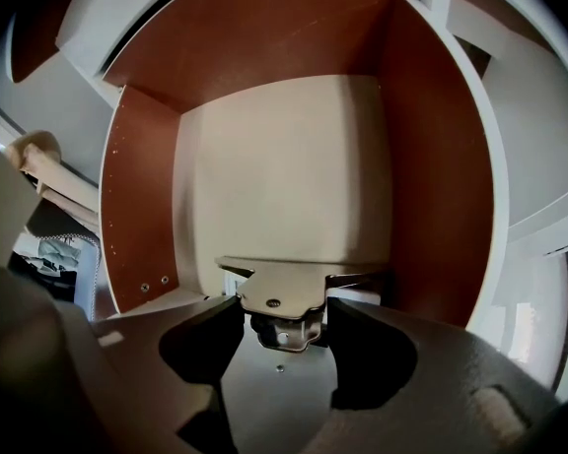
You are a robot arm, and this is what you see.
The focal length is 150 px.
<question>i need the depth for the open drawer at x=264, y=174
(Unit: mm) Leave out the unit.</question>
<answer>141</answer>
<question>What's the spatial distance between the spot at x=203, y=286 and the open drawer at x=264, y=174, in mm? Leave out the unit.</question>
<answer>155</answer>
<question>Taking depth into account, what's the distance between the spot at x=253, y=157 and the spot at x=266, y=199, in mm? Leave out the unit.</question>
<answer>46</answer>
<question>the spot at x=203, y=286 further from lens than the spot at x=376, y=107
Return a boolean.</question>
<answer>True</answer>
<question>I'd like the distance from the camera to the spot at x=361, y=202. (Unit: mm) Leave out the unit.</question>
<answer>124</answer>
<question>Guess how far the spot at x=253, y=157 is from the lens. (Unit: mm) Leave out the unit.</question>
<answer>142</answer>
